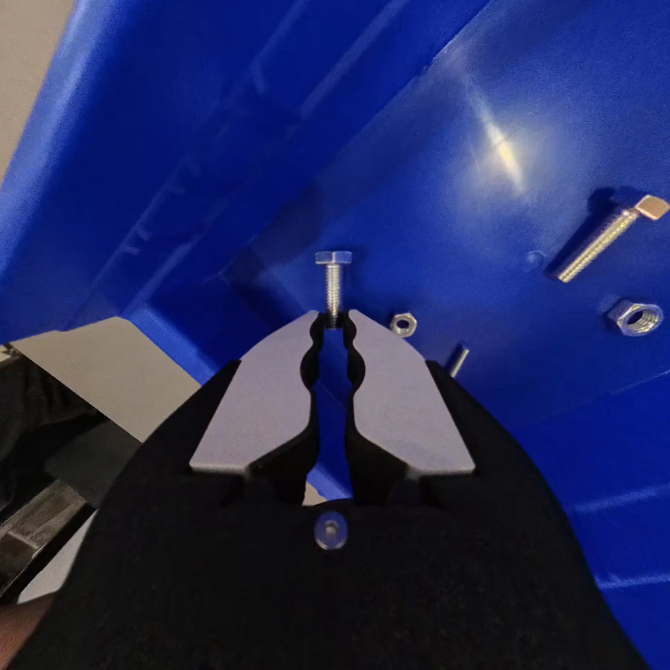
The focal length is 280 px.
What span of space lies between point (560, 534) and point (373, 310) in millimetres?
116

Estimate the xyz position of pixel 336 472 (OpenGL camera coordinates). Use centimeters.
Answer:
(0.1, -7.6, -15.4)

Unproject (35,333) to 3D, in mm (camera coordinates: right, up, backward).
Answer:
(-88, 0, -83)

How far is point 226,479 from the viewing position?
61 millimetres

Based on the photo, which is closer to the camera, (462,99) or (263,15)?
(263,15)

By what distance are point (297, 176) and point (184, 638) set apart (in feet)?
0.43

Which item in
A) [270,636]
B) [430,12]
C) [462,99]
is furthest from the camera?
[462,99]

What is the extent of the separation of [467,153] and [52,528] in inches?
126.39

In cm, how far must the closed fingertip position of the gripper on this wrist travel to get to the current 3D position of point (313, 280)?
2.5

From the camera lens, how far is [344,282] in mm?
150

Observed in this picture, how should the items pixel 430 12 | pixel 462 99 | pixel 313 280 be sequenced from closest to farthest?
pixel 430 12 → pixel 462 99 → pixel 313 280

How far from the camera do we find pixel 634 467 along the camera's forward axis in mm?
127

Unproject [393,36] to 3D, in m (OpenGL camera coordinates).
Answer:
(0.016, 0.081, -0.076)

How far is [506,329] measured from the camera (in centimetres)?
14.8

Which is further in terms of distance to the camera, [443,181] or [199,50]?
[443,181]

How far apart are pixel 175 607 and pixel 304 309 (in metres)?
0.13

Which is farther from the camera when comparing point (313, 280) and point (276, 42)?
point (313, 280)

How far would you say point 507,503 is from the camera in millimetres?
57

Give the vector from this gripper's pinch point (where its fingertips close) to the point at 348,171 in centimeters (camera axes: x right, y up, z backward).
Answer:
(0.6, 6.3, 1.8)

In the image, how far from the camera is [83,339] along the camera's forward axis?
20.1 centimetres

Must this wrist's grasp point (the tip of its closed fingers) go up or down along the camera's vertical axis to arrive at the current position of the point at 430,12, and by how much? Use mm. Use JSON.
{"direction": "up", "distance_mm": 79}

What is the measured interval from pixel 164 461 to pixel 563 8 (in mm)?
182

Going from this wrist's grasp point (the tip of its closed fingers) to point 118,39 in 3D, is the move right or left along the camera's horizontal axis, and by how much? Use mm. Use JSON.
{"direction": "left", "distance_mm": 29}

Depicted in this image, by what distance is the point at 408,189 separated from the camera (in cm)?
12.6

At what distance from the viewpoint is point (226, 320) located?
0.15 meters

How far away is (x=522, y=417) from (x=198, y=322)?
0.19 m

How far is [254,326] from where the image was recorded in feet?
0.53
